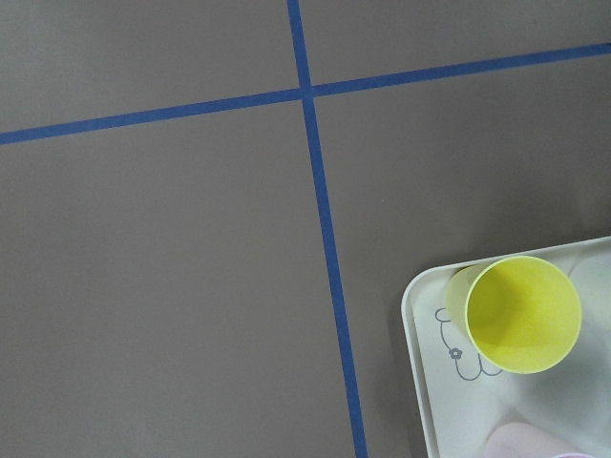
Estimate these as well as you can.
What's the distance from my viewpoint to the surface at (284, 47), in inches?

About 15.2 in

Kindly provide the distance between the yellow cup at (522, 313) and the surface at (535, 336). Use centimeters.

About 2.8 cm

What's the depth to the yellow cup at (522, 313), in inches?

About 13.8 in

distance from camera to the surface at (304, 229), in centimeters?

About 38.0 cm

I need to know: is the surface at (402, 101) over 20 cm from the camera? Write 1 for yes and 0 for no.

1

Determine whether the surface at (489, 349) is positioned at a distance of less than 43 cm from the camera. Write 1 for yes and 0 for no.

1

